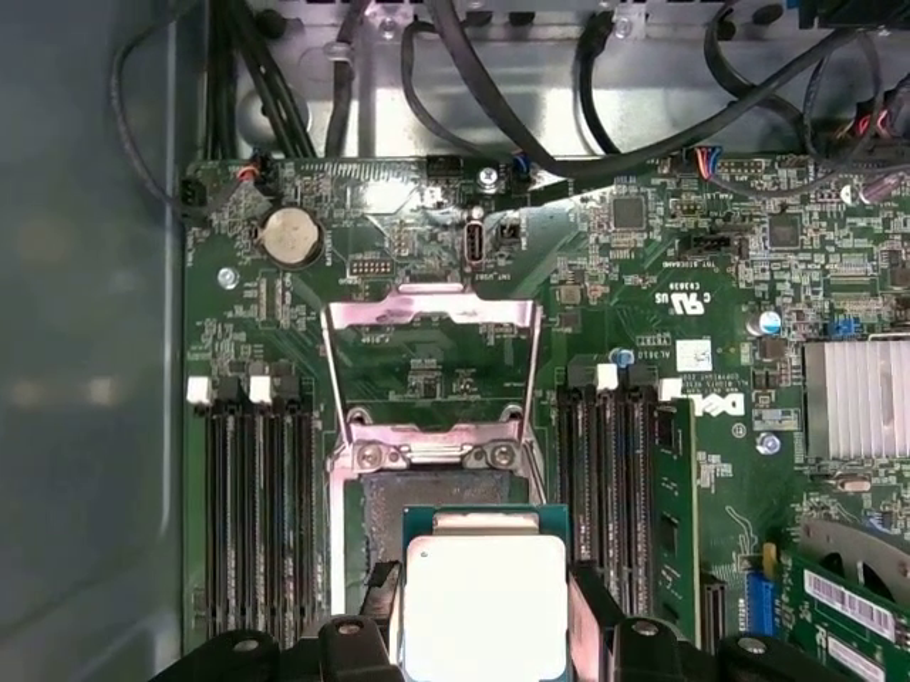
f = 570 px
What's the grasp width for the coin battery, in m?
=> 0.024
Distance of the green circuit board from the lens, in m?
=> 0.207
